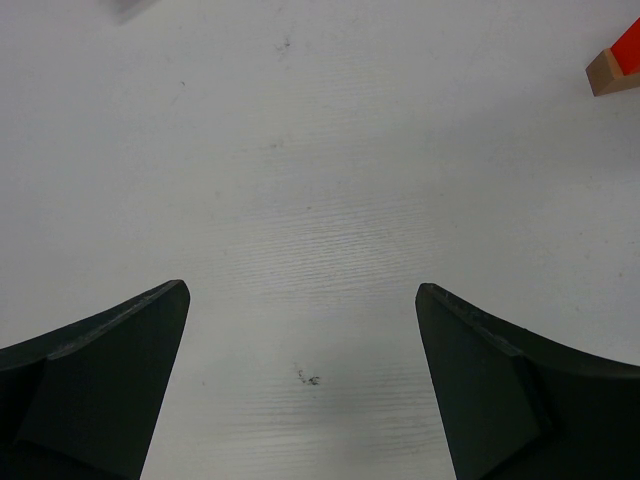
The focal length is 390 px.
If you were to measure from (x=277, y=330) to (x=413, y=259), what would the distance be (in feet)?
0.38

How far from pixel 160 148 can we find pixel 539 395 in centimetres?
32.9

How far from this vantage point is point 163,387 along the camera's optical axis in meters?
0.13

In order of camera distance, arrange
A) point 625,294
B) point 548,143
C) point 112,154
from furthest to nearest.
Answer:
point 112,154
point 548,143
point 625,294

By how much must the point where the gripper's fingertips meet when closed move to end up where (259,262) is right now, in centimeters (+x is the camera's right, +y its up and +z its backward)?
(-3.8, 0.4, -15.5)

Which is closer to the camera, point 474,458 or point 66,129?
point 474,458

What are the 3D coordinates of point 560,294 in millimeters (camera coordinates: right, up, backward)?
(176, -35, -277)

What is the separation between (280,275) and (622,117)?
0.934 ft

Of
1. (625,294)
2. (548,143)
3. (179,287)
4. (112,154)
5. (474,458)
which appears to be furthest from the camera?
(112,154)

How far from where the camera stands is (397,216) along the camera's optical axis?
0.979 ft

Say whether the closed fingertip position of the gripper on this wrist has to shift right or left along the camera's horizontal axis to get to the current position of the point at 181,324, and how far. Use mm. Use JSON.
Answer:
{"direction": "left", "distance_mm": 45}

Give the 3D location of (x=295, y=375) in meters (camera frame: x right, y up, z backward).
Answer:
(-0.015, -0.096, -0.290)

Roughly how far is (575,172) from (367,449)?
10.03 inches

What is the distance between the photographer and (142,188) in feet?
1.06

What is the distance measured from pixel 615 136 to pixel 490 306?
0.16 metres

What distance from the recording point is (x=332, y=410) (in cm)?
28.3

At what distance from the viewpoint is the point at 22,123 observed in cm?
34.8

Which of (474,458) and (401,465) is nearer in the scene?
(474,458)

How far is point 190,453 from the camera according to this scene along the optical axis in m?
0.29

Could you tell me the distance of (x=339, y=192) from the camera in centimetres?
30.6

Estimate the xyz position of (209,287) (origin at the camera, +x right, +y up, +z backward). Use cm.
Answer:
(-8.3, -3.2, -30.6)

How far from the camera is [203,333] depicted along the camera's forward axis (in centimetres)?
30.2

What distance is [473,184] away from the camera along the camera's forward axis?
0.30m

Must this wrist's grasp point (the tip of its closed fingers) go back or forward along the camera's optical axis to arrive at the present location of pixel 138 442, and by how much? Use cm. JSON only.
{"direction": "back", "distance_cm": 3.9}

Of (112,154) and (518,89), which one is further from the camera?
(112,154)

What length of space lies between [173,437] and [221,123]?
0.25m

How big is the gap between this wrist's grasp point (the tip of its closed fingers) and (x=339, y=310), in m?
0.15
